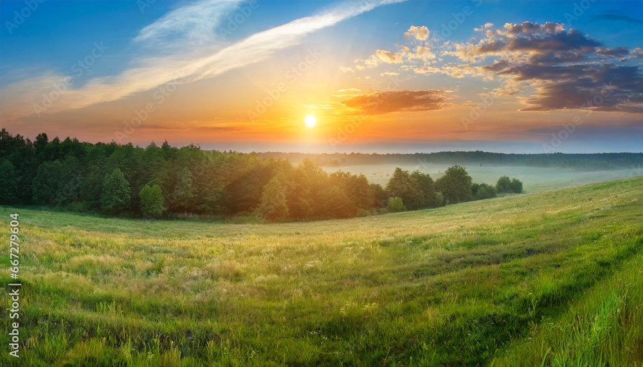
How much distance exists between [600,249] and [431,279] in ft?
19.1

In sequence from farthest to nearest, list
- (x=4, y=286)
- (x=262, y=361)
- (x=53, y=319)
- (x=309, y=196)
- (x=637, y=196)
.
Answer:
(x=309, y=196) → (x=637, y=196) → (x=4, y=286) → (x=53, y=319) → (x=262, y=361)

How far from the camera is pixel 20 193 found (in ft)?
232

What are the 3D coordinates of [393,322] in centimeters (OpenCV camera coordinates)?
(131, 252, 580)

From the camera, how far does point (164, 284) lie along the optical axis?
9.15 m

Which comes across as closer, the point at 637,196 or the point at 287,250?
the point at 287,250

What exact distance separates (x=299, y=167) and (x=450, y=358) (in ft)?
230

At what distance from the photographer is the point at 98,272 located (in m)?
10.1

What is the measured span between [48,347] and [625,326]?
8.33 metres

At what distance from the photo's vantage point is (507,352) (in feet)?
14.7

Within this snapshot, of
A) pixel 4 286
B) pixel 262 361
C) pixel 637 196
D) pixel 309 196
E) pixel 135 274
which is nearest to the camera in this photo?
pixel 262 361

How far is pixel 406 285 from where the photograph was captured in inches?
326

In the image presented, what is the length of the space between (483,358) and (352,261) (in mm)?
7365

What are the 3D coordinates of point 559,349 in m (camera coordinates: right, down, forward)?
(3.00, 2.10, 4.06)

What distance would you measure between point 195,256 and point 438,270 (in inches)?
407

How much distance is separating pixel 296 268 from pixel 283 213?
172 ft

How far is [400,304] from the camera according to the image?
6.68 meters

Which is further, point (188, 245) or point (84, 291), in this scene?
point (188, 245)

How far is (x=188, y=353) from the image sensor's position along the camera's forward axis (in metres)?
4.99

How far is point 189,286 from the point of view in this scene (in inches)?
353

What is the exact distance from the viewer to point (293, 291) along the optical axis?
8336mm

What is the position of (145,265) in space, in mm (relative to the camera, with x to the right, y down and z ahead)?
(-6368, 2957, 11641)
